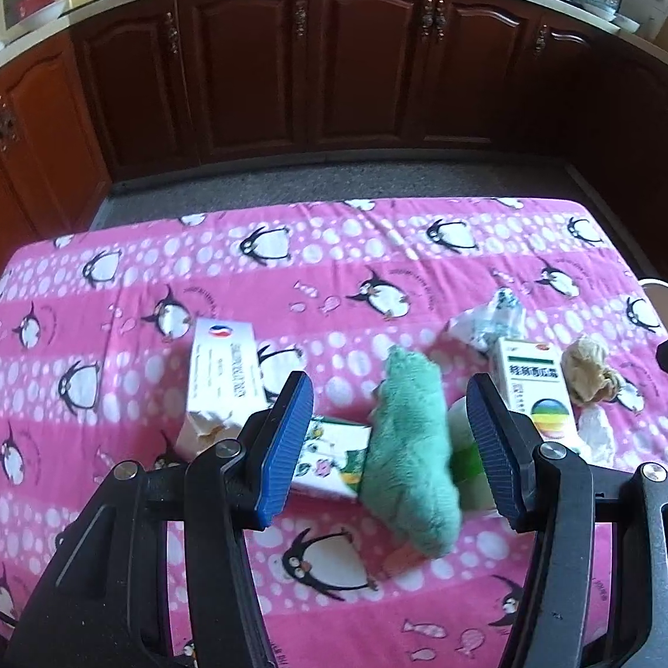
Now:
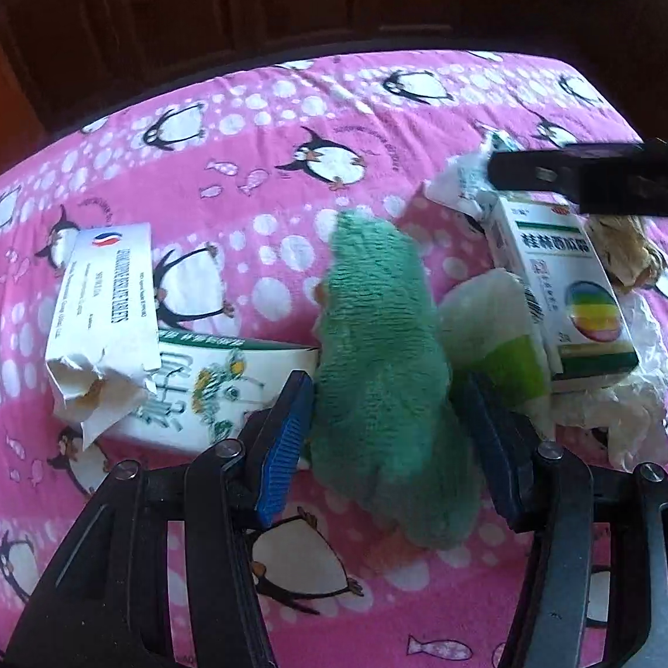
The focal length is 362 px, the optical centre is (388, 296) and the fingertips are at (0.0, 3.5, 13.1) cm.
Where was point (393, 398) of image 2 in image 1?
[414, 457]
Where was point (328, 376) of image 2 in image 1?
[376, 444]
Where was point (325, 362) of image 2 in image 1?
[375, 436]
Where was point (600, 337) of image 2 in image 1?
[551, 435]
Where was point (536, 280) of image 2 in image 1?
[513, 397]
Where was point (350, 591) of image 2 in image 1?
[369, 586]
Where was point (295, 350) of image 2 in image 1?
[355, 426]
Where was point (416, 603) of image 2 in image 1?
[412, 599]
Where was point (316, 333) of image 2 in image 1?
[371, 418]
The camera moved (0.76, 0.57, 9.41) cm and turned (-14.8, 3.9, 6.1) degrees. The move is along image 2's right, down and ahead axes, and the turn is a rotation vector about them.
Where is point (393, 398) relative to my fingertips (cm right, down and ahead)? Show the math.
In image 1: (414, 457)
Lens distortion: too large to triangulate
Depth by eye ~ 10.8 cm
Right of the camera = (x - centre x) * depth / focal length = (393 - 388) * 10.8 / 362 = 0.1 cm
Down from the camera = (y - centre y) * depth / focal length = (398 - 296) * 10.8 / 362 = 3.0 cm
From the fingertips = (right, down, depth) - fingertips = (0.1, 3.0, 10.8) - (0.0, 3.5, 13.1) = (0.1, -0.5, -2.3) cm
Would the fingertips close on that exact spot? yes
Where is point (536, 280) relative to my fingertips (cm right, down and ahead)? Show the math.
In image 1: (513, 397)
Lens distortion: too large to triangulate
Depth by eye ~ 15.3 cm
Right of the camera ~ 6.6 cm
Down from the camera ~ -0.7 cm
From the fingertips = (right, down, depth) - fingertips = (6.6, -0.7, 15.3) - (0.0, 3.5, 13.1) = (6.6, -4.2, 2.2) cm
Would the fingertips close on that exact spot? no
